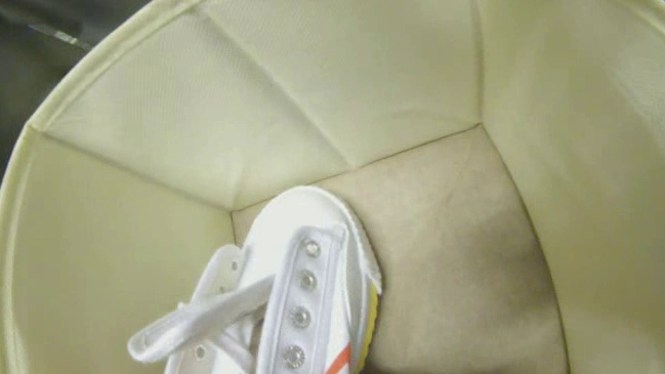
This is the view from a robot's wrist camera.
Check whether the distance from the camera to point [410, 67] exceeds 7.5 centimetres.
yes
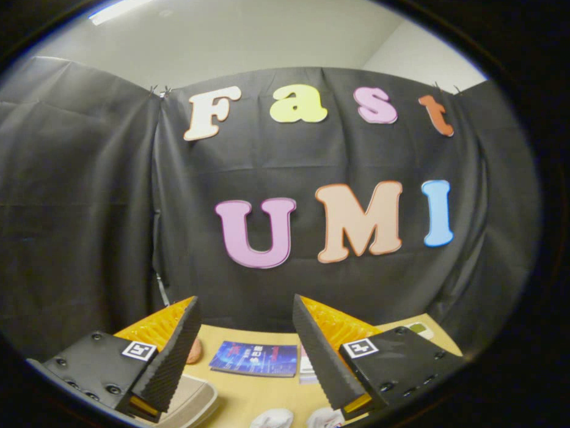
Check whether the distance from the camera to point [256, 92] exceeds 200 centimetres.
no
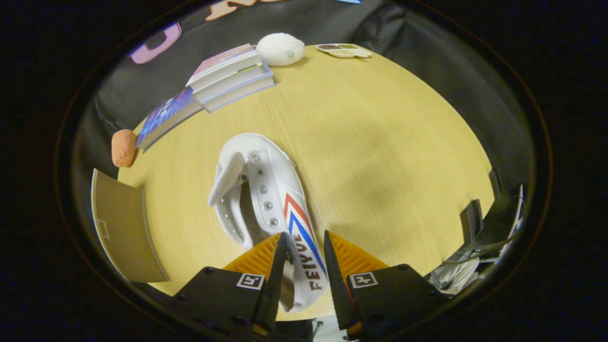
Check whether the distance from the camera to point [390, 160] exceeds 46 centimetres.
no
